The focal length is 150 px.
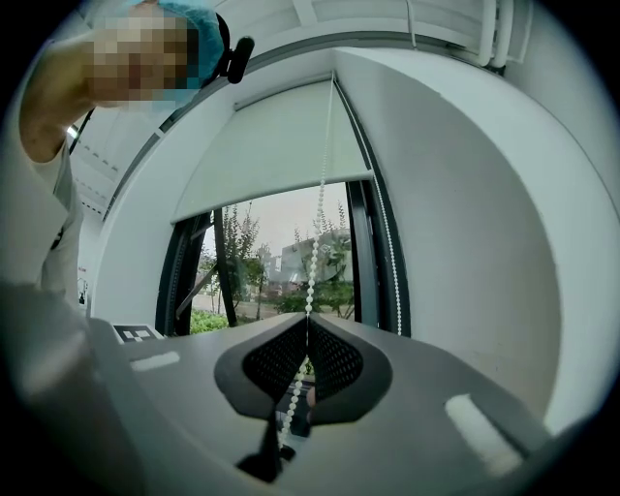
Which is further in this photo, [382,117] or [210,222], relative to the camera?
[210,222]

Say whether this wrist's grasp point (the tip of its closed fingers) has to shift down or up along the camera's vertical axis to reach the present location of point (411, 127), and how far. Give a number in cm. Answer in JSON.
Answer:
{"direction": "up", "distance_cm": 20.2}

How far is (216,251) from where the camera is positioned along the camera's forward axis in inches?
26.18

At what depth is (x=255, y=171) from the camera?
0.402 meters

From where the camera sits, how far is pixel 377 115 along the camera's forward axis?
24.3cm

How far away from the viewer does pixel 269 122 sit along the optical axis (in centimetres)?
52.3

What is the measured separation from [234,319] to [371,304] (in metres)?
0.723

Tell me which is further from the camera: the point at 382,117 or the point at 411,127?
the point at 382,117

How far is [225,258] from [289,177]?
21.14 inches

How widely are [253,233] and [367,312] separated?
1.968 feet

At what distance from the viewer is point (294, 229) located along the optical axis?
64.1 cm

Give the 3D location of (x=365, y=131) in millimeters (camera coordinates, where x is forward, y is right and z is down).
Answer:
(375, 168, -353)

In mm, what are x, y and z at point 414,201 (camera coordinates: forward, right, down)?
(182, 148, -62)

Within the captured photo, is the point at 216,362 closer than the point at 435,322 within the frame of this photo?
Yes

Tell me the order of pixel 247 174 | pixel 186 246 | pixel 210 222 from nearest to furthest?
1. pixel 247 174
2. pixel 186 246
3. pixel 210 222

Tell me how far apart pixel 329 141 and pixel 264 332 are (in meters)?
0.464

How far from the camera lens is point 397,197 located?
0.245 meters

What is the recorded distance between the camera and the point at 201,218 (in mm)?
587

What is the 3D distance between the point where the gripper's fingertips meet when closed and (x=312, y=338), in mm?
20

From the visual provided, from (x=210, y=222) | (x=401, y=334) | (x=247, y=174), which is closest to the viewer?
(x=401, y=334)

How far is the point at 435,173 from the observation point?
11.7 centimetres

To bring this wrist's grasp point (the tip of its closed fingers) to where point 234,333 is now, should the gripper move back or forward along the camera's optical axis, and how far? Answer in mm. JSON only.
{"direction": "back", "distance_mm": 41}

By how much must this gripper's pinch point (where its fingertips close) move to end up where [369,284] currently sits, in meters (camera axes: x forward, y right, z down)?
(0.173, 0.124, 0.027)

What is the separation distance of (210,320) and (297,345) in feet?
4.038

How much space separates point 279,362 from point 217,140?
3.184 feet

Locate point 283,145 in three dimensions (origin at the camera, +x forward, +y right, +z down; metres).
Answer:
(0.419, -0.092, -0.321)

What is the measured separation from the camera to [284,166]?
0.377 m
